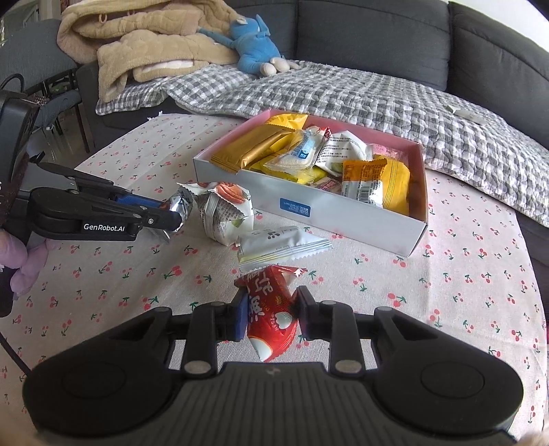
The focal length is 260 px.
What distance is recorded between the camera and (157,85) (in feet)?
1.968

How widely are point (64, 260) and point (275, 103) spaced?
437mm

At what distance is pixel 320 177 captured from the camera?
28.8 cm

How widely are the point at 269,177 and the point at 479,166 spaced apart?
34.9 centimetres

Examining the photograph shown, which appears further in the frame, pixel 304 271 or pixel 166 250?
pixel 166 250

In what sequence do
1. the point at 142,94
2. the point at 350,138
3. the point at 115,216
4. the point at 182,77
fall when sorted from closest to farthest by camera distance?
1. the point at 115,216
2. the point at 350,138
3. the point at 182,77
4. the point at 142,94

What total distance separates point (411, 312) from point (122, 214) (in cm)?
23.7

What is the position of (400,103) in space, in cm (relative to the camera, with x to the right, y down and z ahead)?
(23.6, -23.8, 38.2)

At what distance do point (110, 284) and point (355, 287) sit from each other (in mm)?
230

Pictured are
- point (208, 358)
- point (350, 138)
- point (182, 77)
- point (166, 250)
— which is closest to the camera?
point (208, 358)

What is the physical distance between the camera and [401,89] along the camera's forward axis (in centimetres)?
52.4

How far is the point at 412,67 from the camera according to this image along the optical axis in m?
0.615

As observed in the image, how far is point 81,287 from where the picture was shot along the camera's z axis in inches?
8.11

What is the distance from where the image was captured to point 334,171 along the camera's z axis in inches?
11.59

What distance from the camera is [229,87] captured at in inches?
23.17

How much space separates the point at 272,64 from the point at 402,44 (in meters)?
0.455

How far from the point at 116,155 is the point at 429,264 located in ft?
1.710

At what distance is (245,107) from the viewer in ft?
1.496

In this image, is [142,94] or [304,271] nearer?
[304,271]

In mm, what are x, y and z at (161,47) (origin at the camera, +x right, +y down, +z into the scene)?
(-350, -585, 589)

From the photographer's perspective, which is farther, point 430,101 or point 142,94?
point 142,94

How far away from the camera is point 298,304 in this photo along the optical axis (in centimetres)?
11.9

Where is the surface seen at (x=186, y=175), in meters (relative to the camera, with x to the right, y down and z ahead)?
(-0.122, -0.082, 0.344)
